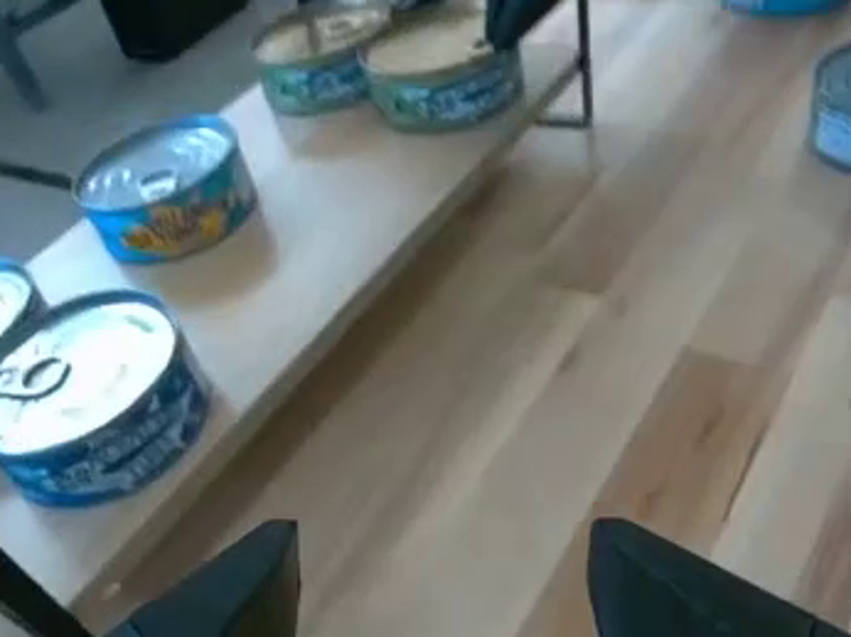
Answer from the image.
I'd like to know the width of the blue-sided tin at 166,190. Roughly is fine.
Around 0.08 m.
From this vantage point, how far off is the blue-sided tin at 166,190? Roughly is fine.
Around 0.37 m.
